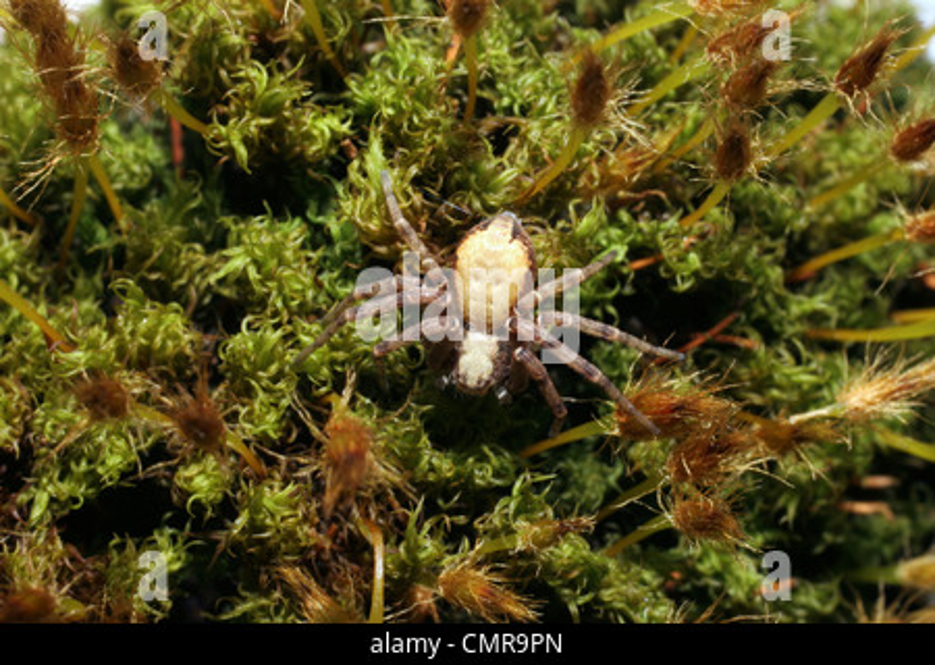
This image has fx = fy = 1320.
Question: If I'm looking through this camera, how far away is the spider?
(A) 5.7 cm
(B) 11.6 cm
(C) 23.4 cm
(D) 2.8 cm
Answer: (A) 5.7 cm

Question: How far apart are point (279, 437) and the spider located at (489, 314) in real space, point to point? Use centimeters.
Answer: 1.0 cm.

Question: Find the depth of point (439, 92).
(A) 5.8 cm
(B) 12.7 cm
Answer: (A) 5.8 cm

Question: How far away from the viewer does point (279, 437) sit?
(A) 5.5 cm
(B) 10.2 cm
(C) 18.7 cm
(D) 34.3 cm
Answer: (A) 5.5 cm

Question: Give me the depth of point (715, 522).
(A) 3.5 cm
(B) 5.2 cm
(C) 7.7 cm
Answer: (B) 5.2 cm

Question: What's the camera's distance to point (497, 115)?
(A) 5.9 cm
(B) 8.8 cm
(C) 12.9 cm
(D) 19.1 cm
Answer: (A) 5.9 cm

